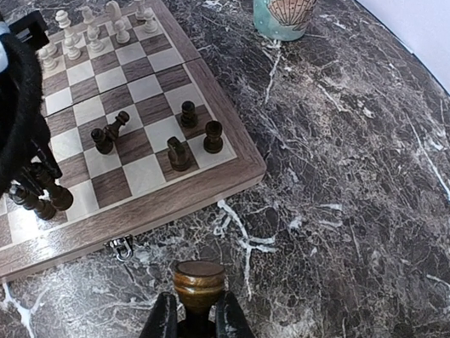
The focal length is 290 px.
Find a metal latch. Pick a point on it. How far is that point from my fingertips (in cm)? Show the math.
Where the fingertips would meet: pixel (195, 304), depth: about 9.4 cm
Metal latch: pixel (122, 245), depth: about 23.6 cm
Ahead = object depth - fingertip depth = 23.6 - 9.4 = 14.2 cm
Right of the fingertips: about -6.2 cm
Down from the fingertips: about 2.4 cm
Straight-line distance = sqrt(ahead^2 + right^2 + down^2) = sqrt(14.2^2 + (-6.2)^2 + 2.4^2) = 15.7 cm
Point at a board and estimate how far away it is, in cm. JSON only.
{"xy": [128, 191], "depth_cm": 24.0}
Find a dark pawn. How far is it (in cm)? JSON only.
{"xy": [213, 143], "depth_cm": 24.3}
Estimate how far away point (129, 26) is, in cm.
33.5
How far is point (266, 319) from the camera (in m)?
0.21
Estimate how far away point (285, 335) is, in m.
0.20
